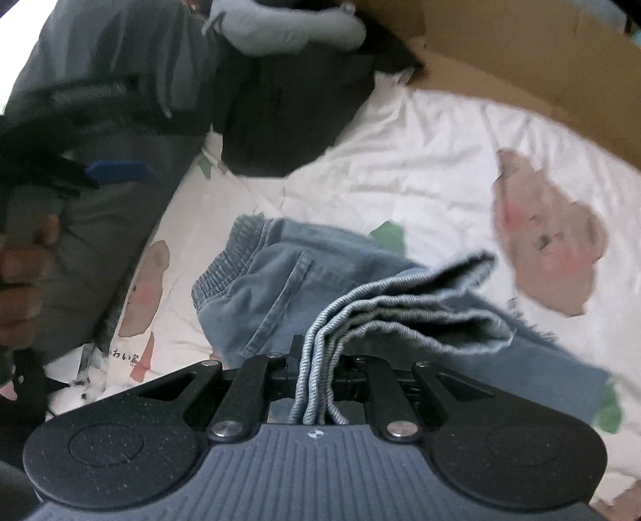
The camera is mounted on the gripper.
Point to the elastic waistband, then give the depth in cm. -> (228,256), 36.6 centimetres
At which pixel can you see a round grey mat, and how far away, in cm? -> I don't see a round grey mat.
